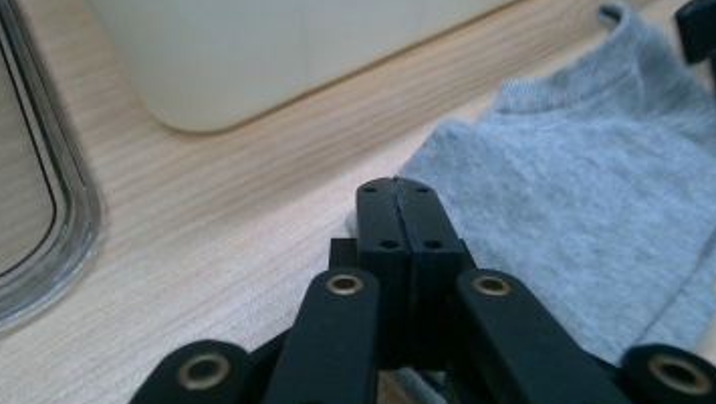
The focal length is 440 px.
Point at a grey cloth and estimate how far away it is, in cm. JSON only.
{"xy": [595, 184], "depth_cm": 11.9}
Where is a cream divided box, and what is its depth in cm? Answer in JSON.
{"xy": [241, 25], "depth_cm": 13.5}
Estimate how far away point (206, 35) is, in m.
0.131
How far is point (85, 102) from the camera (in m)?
0.176
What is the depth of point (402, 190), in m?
0.103
